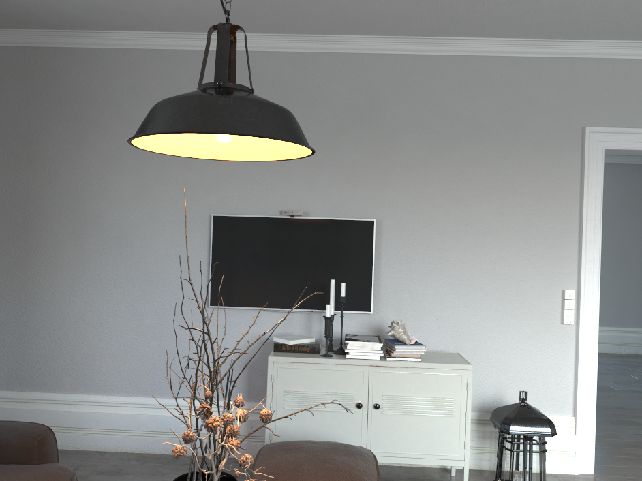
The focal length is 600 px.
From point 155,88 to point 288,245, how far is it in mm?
1363

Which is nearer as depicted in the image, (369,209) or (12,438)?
(12,438)

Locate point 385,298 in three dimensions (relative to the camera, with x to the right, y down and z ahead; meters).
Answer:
(0.42, 0.38, 3.92)

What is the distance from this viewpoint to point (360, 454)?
2.84 meters

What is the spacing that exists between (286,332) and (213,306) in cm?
50

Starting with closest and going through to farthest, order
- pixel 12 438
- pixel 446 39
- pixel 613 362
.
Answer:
pixel 12 438, pixel 446 39, pixel 613 362

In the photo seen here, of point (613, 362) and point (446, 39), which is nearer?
point (446, 39)

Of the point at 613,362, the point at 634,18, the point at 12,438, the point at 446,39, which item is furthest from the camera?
the point at 613,362

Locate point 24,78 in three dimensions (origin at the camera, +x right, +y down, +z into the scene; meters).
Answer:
(-1.98, -1.08, 4.00)

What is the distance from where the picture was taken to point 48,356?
13.1 ft

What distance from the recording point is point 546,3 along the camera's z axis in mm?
3262

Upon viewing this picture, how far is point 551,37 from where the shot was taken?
12.4ft

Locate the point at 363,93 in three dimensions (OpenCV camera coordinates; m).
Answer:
(0.28, -0.96, 3.93)

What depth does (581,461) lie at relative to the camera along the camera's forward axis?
3.86 metres

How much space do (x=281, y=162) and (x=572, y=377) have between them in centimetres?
233

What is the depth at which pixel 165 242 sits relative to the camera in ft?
13.0

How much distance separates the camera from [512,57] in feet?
12.8

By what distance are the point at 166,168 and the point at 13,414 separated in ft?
6.25

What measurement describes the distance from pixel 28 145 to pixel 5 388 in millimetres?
1623

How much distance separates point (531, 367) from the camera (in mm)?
3891

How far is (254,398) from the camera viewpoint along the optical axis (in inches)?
155

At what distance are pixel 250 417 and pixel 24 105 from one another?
2.55m

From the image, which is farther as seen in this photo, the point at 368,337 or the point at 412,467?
the point at 412,467
